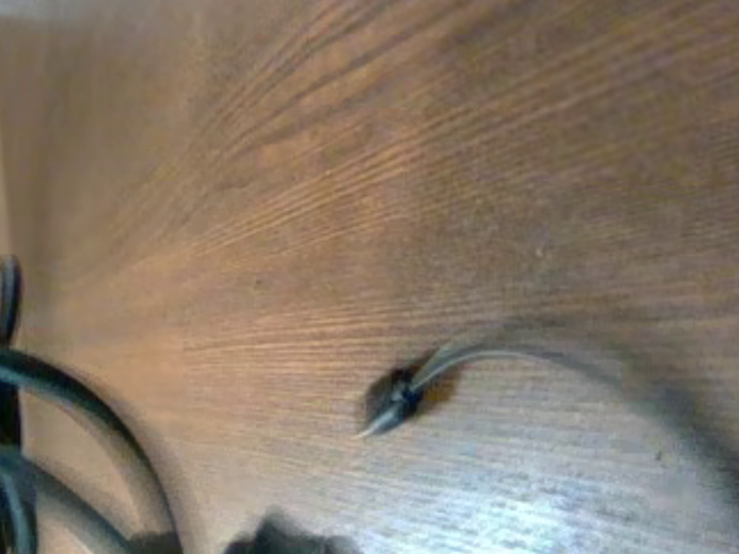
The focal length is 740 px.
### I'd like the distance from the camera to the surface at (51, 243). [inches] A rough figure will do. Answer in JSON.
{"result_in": 26}

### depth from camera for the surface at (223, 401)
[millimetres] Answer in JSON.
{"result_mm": 337}

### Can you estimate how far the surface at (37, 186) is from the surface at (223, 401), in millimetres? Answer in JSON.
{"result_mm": 470}

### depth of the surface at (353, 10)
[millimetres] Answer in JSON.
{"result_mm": 228}

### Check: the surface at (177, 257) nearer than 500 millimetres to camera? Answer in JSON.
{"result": true}

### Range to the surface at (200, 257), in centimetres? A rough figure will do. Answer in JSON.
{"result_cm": 35}

